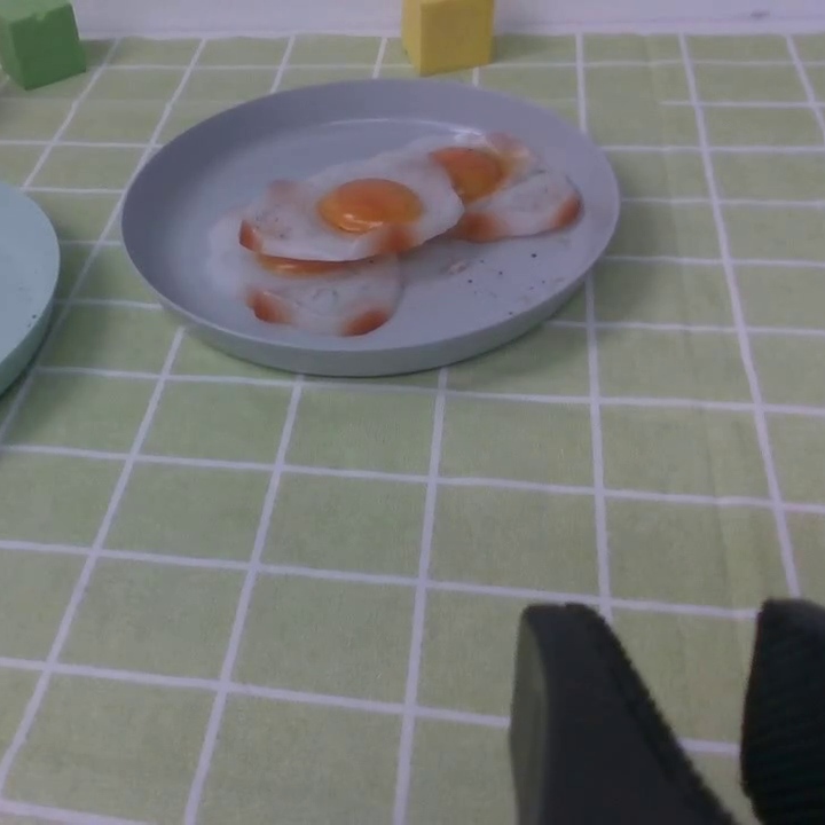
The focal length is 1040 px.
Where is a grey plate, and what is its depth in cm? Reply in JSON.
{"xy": [309, 127], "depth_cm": 46.5}
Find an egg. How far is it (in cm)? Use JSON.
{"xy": [314, 296], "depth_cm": 37.2}
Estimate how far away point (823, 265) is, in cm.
37.1
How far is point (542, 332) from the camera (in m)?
0.358
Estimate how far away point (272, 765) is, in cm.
25.1
